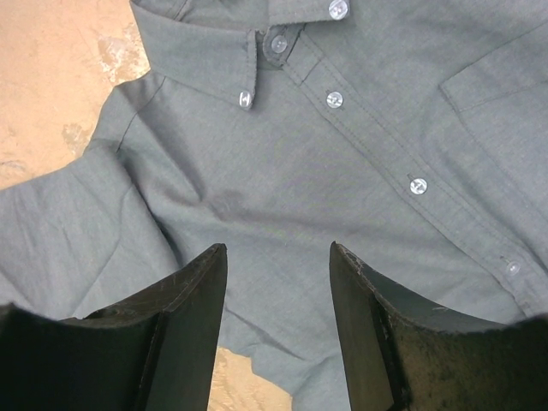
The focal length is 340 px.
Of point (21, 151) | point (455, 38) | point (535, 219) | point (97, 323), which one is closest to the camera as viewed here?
point (97, 323)

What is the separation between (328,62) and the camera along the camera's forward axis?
0.242 m

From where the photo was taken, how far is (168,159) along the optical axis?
27.4 centimetres

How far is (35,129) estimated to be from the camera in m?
0.305

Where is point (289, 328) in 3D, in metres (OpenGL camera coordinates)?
(0.007, -0.098, -0.282)

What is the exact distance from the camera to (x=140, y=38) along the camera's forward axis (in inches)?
10.27

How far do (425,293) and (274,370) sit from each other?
14.1cm

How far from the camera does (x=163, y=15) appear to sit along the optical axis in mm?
259

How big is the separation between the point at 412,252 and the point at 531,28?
15.6cm

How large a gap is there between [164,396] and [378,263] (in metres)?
0.213

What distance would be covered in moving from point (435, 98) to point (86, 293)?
0.341 m

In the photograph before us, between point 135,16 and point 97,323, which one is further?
point 135,16

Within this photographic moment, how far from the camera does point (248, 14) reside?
0.252 meters

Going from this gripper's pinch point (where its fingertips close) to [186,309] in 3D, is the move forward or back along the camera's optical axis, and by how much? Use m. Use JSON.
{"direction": "back", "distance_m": 0.064}

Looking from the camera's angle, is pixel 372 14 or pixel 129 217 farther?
pixel 129 217

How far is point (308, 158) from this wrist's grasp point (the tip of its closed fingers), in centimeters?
12.6

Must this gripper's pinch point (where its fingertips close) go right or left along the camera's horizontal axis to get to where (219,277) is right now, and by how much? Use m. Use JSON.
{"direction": "left", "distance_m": 0.022}

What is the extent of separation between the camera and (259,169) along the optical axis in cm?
26.9

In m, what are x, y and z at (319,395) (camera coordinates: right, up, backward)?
(0.033, -0.156, -0.284)

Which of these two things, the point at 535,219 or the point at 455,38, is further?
the point at 535,219

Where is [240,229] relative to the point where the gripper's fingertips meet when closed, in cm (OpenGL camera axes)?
(-3.0, 0.3, -11.3)

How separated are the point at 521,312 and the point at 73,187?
38.3cm

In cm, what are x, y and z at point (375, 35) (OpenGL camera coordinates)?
(6.4, 11.8, -22.4)

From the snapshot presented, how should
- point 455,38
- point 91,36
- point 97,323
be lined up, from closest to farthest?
point 97,323 → point 455,38 → point 91,36

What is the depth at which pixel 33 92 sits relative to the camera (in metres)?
0.301

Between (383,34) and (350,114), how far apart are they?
55 mm

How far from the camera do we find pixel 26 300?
328 millimetres
